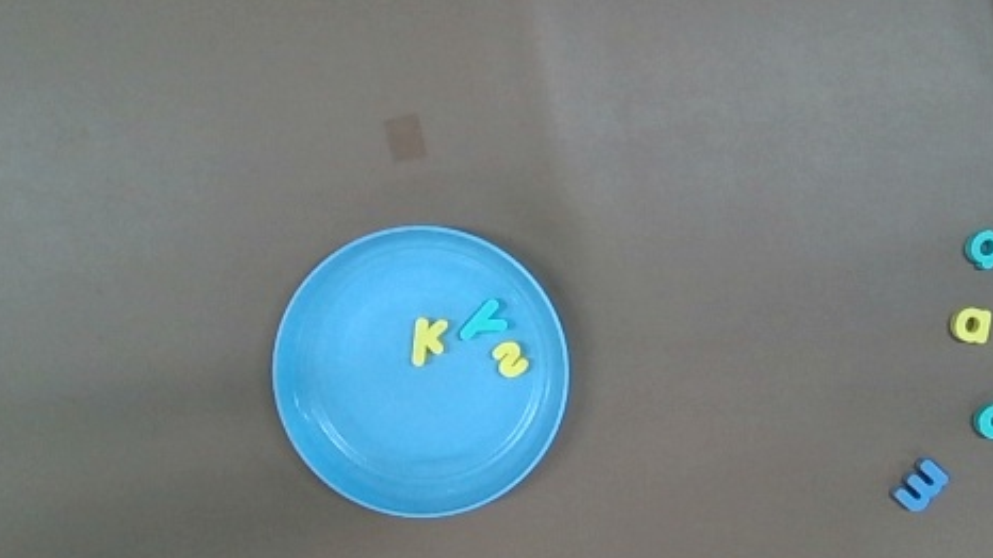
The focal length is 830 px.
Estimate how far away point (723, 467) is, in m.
0.589
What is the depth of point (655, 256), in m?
0.576
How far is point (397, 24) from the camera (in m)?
0.559
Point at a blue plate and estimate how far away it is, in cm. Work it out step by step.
Position in the image: (412, 429)
Endpoints: (273, 371), (567, 371)
Span in pixels = 567 - 273 = 294 px
Physical span: about 19.7 cm
Depth = focal length * physical span / span in pixels = 830 * 19.7 / 294 = 55.6 cm
